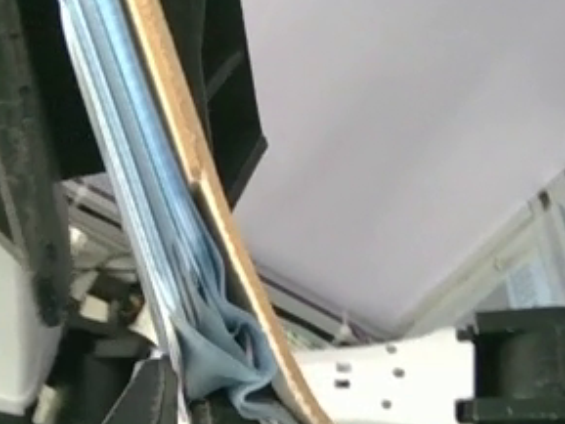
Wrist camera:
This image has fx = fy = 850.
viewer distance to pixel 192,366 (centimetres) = 13
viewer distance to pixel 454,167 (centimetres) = 73
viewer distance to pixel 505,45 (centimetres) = 66
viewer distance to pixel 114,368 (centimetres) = 49
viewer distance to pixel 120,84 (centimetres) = 13
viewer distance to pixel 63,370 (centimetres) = 49
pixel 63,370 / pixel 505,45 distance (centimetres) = 41
